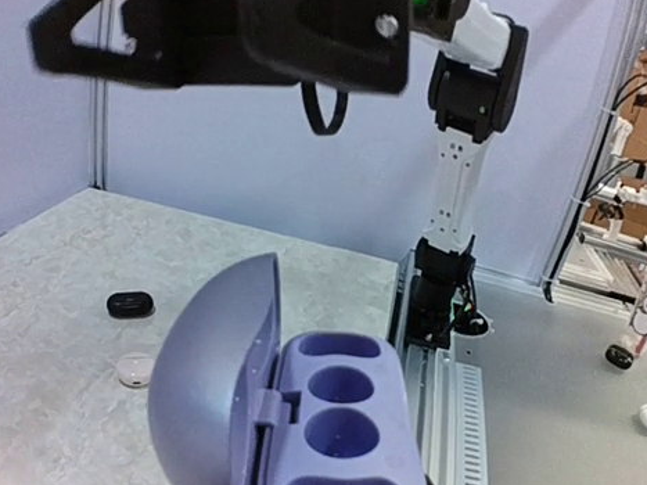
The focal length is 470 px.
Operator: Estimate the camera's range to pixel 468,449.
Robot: 19.5 inches
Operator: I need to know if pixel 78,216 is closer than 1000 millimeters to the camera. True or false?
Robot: true
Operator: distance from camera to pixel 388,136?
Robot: 33.9 inches
